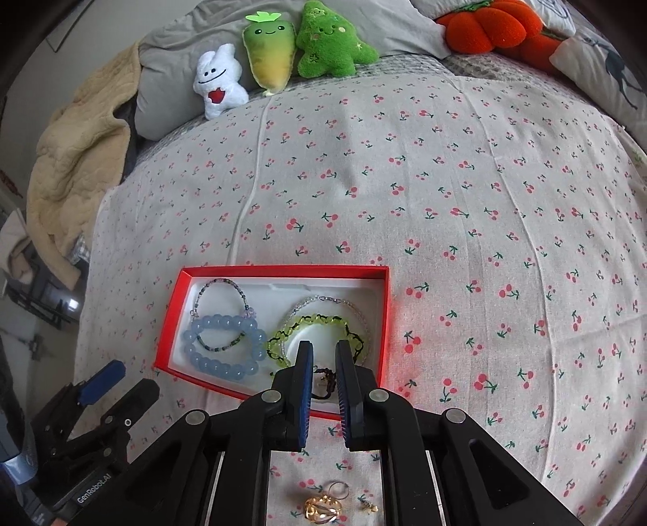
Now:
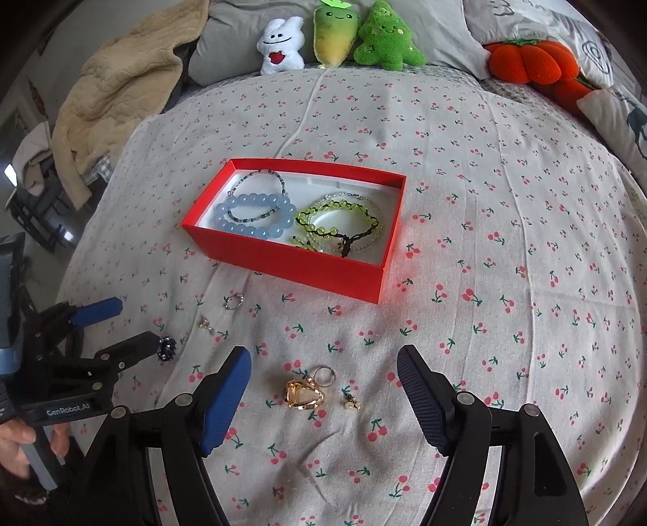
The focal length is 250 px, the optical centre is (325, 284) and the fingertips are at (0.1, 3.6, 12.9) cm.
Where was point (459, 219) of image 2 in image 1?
[463, 280]
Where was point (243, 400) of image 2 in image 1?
[270, 513]
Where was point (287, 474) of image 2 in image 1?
out of view
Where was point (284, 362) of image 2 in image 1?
[298, 481]
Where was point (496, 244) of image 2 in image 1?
[510, 300]
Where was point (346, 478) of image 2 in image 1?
out of view
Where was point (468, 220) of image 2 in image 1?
[474, 278]
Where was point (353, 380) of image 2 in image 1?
[367, 490]
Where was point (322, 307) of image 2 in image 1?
[323, 429]
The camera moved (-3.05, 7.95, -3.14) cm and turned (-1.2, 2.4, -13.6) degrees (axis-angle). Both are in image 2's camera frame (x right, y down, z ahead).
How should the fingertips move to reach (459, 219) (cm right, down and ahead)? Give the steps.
In image 1: (463, 280)
Lens distortion: too large to triangulate
Depth: about 20.8 cm
Right of the camera: about 12.8 cm
Down from the camera: about -6.2 cm
Offset = (right, down, depth) - fingertips = (12.8, -6.2, 20.8) - (0.1, 3.6, 12.9) = (12.7, -9.8, 7.9) cm
Between the fingers? no
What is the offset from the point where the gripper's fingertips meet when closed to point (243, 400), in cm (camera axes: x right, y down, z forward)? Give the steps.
In image 1: (270, 513)
Lens distortion: too large to triangulate
Depth: about 16.7 cm
Right of the camera: about -6.2 cm
Down from the camera: about 8.8 cm
Offset = (right, down, depth) - fingertips = (-6.2, 8.8, 16.7) - (0.1, 3.6, 12.9) = (-6.3, 5.2, 3.8) cm
Between the fingers? no
